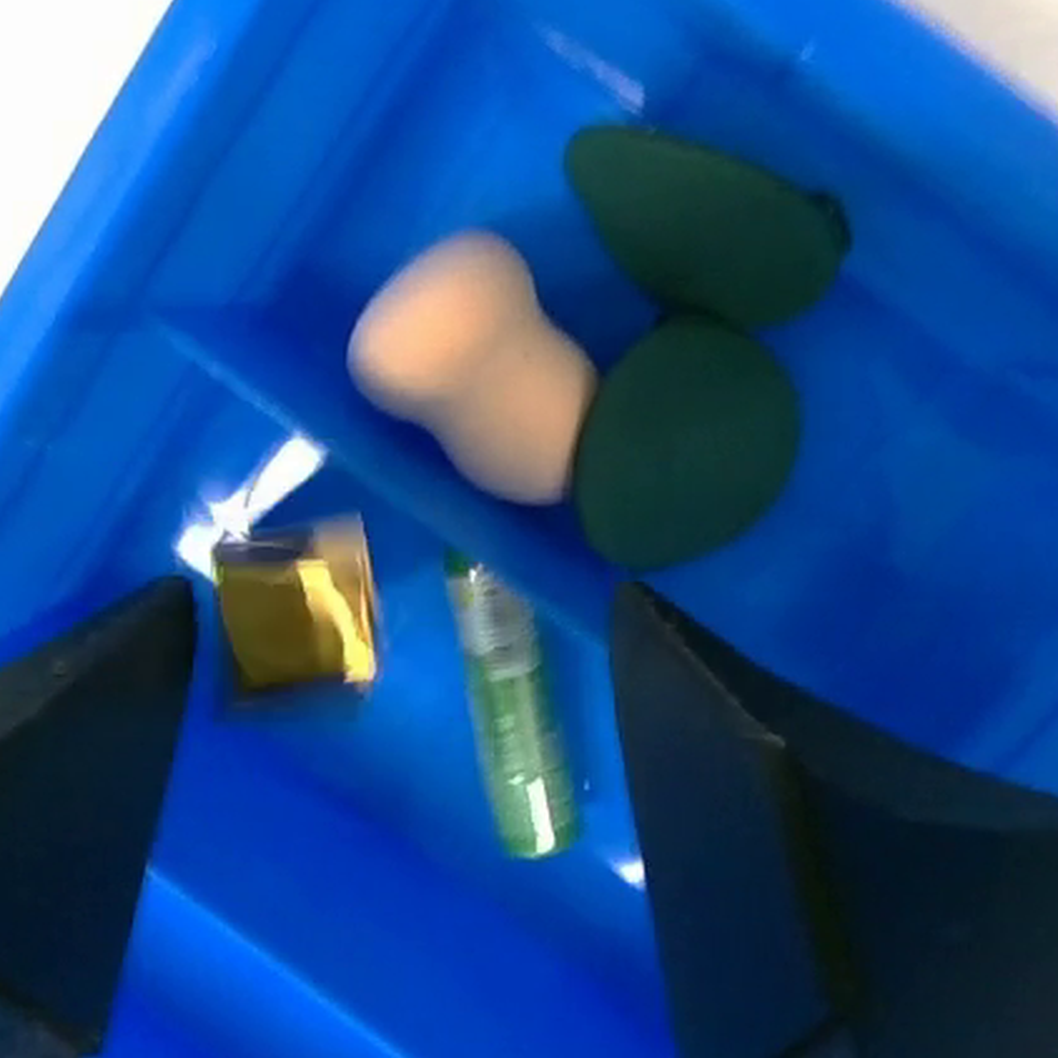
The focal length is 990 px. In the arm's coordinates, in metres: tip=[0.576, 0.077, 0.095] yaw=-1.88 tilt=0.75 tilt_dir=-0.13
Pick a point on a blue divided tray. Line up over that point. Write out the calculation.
Blue divided tray: pixel (979, 567)
Where the gripper would land: (450, 535)
Error right in the image ≈ 0.107 m
Error up in the image ≈ -0.007 m
Image right, in the arm's axes = (cos(yaw), sin(yaw)) = (cos(-1.88), sin(-1.88)) = (-0.304, -0.953)
Image up, in the arm's axes = (-sin(yaw), cos(yaw)) = (0.953, -0.304)
Move = error right × image right + error up × image up = 0.107 × (-0.304, -0.953) + (-0.007) × (0.953, -0.304) = (-0.039, -0.100) m
New position = tip + move = (0.576, 0.077) + (-0.039, -0.100) = (0.537, -0.023) m
Distance to move = √((-0.039)² + (-0.100)²) = 0.107 m
Lined up already (within 0.02 m)? 0.107 ≥ 0.02, so no
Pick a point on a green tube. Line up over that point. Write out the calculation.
Green tube: pixel (510, 700)
Where the gripper would land: (450, 535)
Error right in the image ≈ 0.013 m
Error up in the image ≈ -0.034 m
Image right, in the arm's axes = (cos(yaw), sin(yaw)) = (cos(-1.88), sin(-1.88)) = (-0.304, -0.953)
Image up, in the arm's axes = (-sin(yaw), cos(yaw)) = (0.953, -0.304)
Move = error right × image right + error up × image up = 0.013 × (-0.304, -0.953) + (-0.034) × (0.953, -0.304) = (-0.036, -0.002) m
New position = tip + move = (0.576, 0.077) + (-0.036, -0.002) = (0.540, 0.075) m
Distance to move = √((-0.036)² + (-0.002)²) = 0.036 m
Lined up already (within 0.02 m)? 0.036 ≥ 0.02, so no
